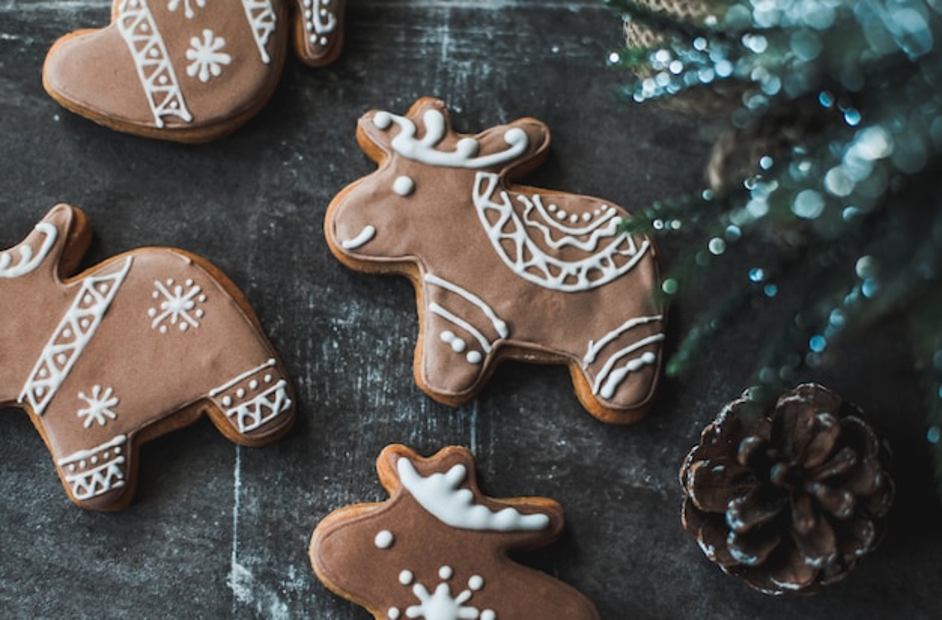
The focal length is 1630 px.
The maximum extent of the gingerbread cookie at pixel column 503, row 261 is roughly 9.5 cm.
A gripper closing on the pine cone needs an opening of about 5.1 cm.
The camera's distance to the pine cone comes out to 38.6 cm.
